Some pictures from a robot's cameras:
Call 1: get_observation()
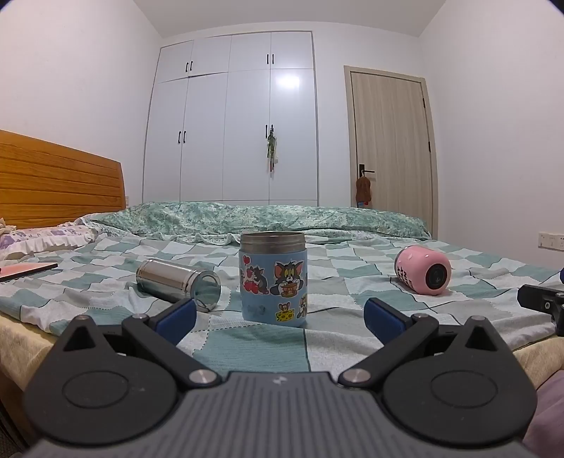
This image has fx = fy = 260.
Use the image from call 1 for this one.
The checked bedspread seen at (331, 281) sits 0.52 meters from the camera.
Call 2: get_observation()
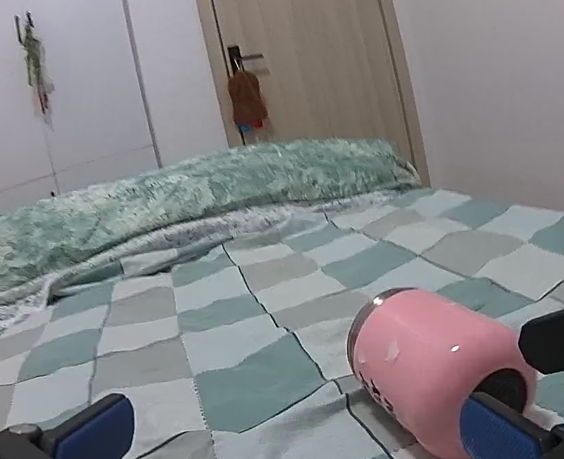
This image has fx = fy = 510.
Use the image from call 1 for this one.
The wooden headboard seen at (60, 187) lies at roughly 1.20 meters from the camera.
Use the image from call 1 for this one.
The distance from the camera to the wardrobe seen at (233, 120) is 2.35 meters.
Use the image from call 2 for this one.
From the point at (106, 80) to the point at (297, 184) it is 1.37 meters.
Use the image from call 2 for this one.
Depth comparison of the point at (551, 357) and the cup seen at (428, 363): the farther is the cup seen at (428, 363).
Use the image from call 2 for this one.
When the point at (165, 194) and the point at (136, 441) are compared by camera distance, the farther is the point at (165, 194).
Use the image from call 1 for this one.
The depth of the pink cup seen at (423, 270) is 0.40 meters.
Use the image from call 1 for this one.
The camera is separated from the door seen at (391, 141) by 2.32 meters.
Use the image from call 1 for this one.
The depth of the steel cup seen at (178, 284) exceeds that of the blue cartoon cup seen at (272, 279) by 0.07 meters.
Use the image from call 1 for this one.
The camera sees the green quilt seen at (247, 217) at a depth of 1.28 meters.
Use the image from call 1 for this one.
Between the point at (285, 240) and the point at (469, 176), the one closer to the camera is the point at (285, 240).
